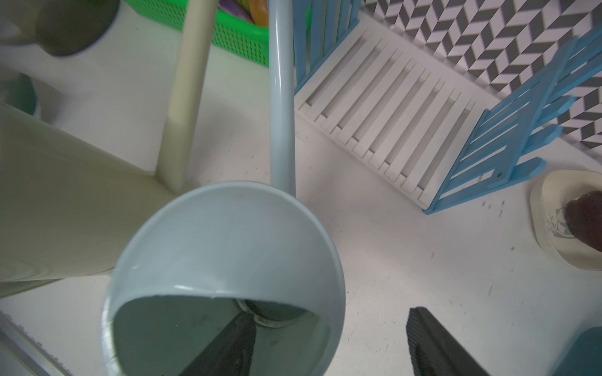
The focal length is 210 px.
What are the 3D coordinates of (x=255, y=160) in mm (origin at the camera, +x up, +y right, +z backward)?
(47, -82, -330)

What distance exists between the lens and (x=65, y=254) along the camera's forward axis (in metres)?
0.14

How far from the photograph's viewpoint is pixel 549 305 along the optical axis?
0.31 metres

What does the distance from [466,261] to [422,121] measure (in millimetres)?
219

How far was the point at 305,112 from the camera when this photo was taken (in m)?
0.34

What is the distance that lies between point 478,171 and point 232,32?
0.36 meters

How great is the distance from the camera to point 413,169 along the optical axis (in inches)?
13.25

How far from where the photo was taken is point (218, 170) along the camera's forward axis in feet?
1.06

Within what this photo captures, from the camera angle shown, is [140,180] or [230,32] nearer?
[140,180]

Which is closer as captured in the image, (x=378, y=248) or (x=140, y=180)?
(x=140, y=180)

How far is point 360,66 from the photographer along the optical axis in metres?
0.37

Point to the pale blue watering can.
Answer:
[227, 248]

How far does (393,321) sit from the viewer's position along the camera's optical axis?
0.29 m

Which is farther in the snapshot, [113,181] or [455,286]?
[455,286]

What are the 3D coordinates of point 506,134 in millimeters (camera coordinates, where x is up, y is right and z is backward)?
(64, 233, -248)

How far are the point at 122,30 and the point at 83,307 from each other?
0.41 metres

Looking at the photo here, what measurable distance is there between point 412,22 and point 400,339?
1.614 ft

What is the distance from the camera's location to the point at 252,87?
0.36 metres
